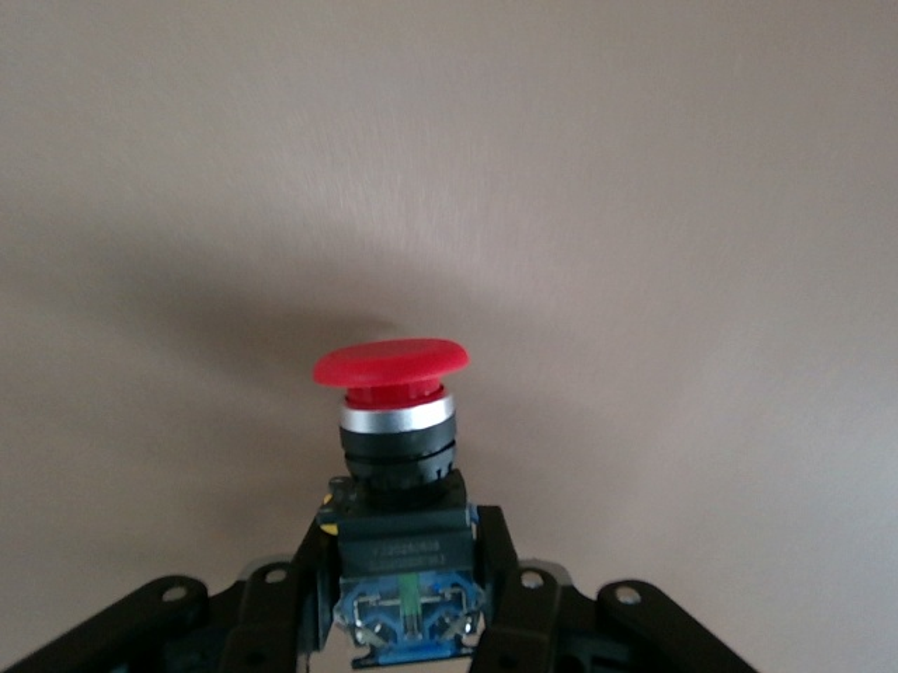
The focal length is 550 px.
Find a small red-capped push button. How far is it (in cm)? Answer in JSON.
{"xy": [385, 375], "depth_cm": 12.5}
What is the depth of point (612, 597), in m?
0.107
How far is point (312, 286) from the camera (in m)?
0.197
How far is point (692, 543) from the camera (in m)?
0.239
